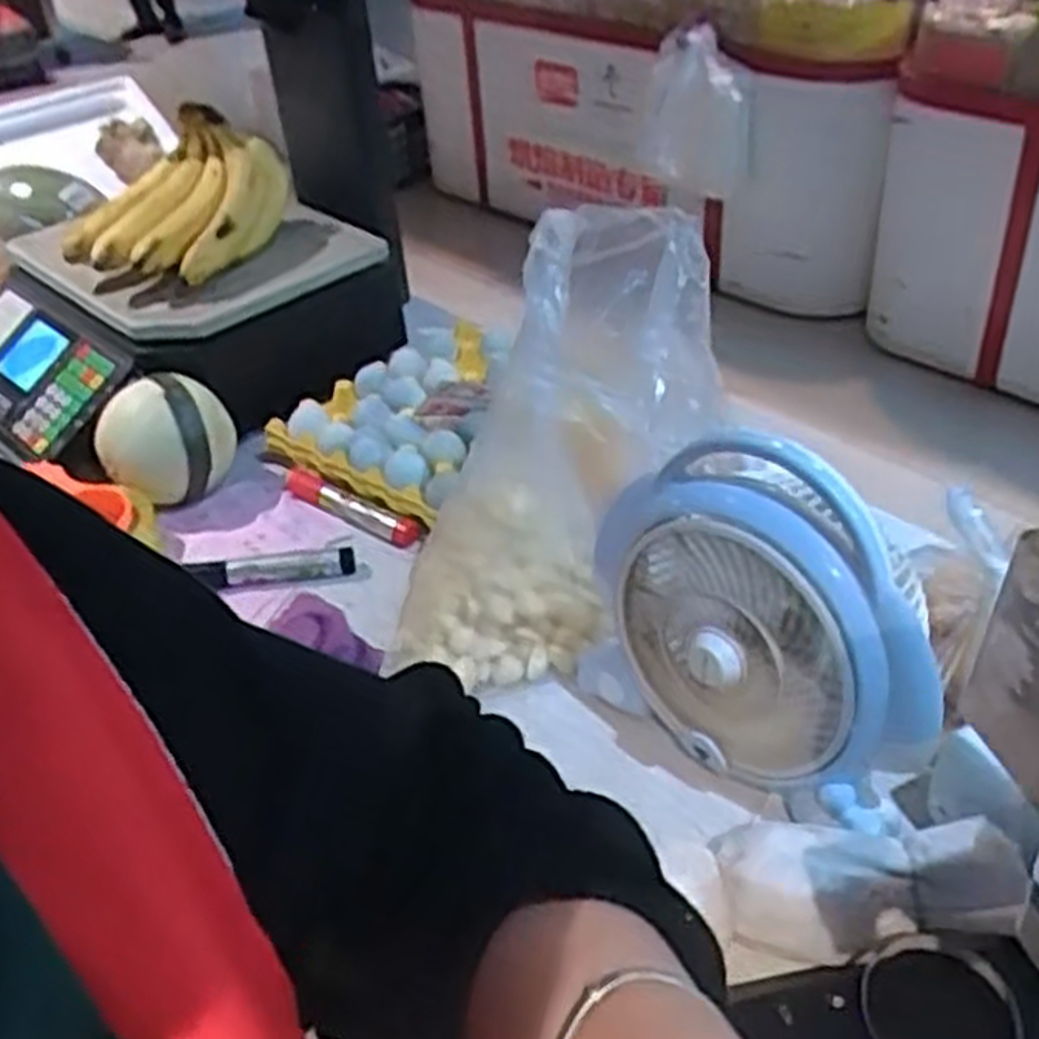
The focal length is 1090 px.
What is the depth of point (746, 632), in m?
0.679
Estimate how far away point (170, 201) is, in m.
1.096
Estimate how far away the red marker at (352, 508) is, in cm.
106.2
